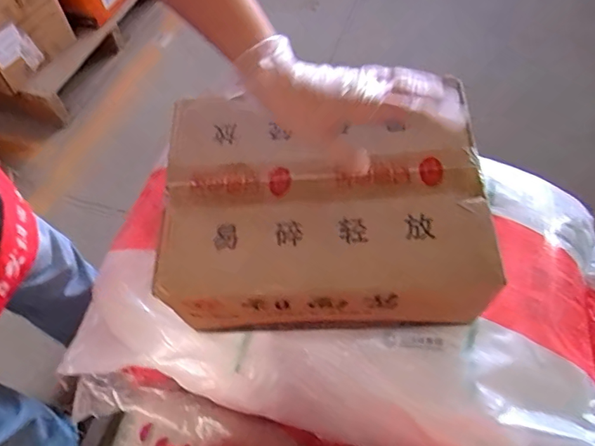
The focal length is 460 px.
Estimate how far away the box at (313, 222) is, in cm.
50.3
